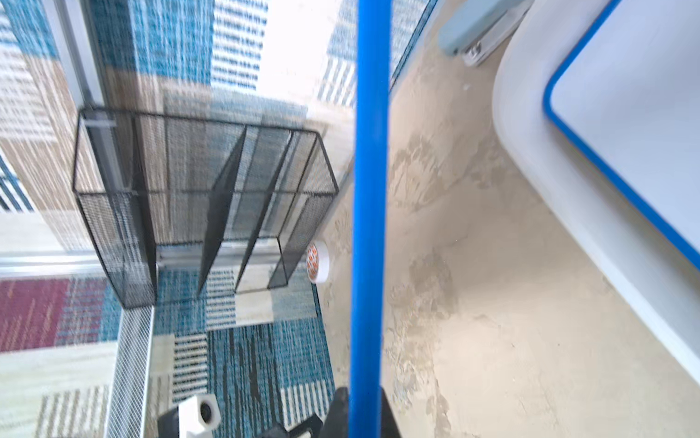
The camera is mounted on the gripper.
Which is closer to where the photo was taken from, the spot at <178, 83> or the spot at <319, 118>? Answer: the spot at <178, 83>
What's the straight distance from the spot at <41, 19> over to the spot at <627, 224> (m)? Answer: 0.558 m
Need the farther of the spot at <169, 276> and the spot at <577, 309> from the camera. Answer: the spot at <169, 276>
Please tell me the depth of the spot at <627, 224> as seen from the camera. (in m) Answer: 0.183 m
